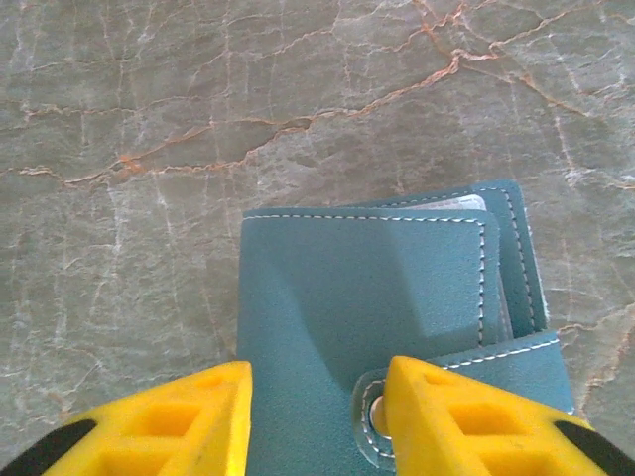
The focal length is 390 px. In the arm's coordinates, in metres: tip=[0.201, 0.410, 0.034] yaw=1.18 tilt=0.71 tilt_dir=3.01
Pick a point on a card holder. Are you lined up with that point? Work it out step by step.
Card holder: at (357, 289)
Where the gripper would land if it went straight down: (323, 380)
Error right in the picture ≈ 0.010 m
Error up in the picture ≈ 0.021 m
Picture right, in the arm's axes = (cos(yaw), sin(yaw)) = (cos(1.18), sin(1.18)) = (0.381, 0.925)
Picture up, in the arm's axes = (-sin(yaw), cos(yaw)) = (-0.925, 0.381)
Move = error right · picture right + error up · picture up = 0.010 · (0.381, 0.925) + 0.021 · (-0.925, 0.381) = (-0.016, 0.017) m
Target = tip + move = (0.201, 0.410) + (-0.016, 0.017) = (0.185, 0.427) m
Distance to move = √((-0.016)² + 0.017²) = 0.023 m
Lined up (within 0.02 m)? 0.023 ≥ 0.02, so no
